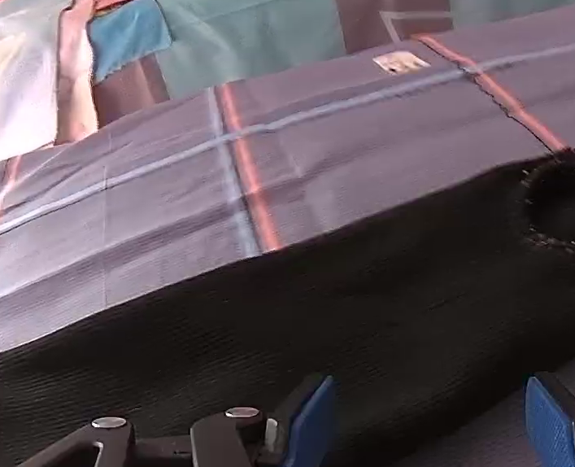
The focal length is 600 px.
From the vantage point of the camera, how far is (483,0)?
0.80m

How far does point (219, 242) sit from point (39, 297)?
3.78 inches

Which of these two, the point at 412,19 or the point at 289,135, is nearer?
the point at 289,135

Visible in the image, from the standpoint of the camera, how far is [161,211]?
1.010 ft

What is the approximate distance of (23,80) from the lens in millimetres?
746

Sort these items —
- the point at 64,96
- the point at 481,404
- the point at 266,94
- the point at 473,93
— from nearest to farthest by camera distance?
1. the point at 481,404
2. the point at 473,93
3. the point at 266,94
4. the point at 64,96

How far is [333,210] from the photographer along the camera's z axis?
0.906 ft

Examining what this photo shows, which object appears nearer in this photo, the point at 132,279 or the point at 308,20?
the point at 132,279

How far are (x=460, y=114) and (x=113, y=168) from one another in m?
0.20

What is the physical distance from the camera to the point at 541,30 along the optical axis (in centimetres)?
37.9

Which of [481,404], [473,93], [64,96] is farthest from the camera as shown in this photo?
[64,96]

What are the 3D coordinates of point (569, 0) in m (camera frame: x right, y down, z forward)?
(0.413, -0.361, 0.806)

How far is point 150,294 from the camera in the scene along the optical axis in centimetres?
25.8

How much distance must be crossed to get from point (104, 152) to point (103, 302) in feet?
0.45

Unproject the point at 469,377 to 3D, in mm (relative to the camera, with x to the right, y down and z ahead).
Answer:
(57, 46, 184)

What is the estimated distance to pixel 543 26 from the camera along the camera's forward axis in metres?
0.38

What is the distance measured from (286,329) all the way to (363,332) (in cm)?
2.9

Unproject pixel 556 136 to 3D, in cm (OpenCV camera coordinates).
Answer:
(13.4, -5.0, 28.2)

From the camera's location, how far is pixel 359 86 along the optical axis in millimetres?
360

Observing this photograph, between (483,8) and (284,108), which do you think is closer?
(284,108)

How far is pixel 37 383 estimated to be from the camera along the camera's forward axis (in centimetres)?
23.5

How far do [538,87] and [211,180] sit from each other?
0.625 ft

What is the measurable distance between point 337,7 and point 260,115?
48.8 cm
